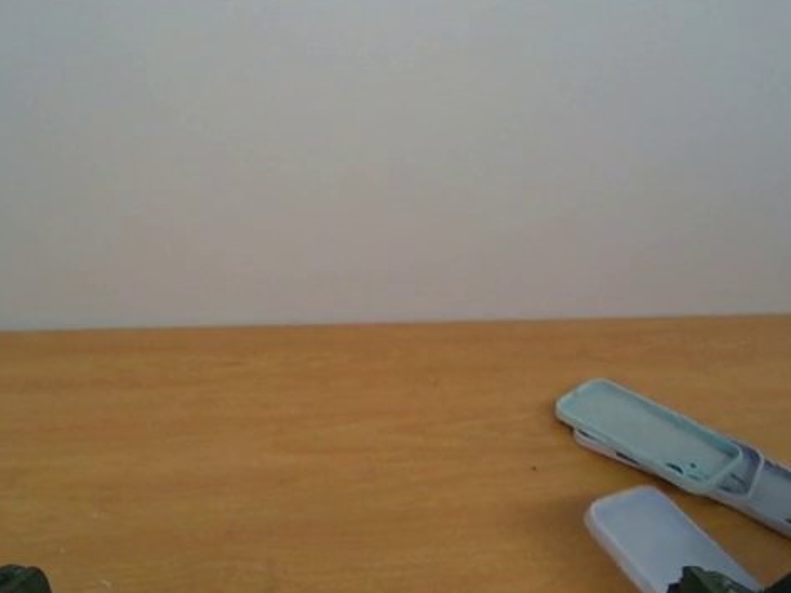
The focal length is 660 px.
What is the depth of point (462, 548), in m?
0.492
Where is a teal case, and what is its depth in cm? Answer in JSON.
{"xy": [672, 446], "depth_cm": 57.3}
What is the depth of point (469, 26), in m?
0.552
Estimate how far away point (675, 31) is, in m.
0.589
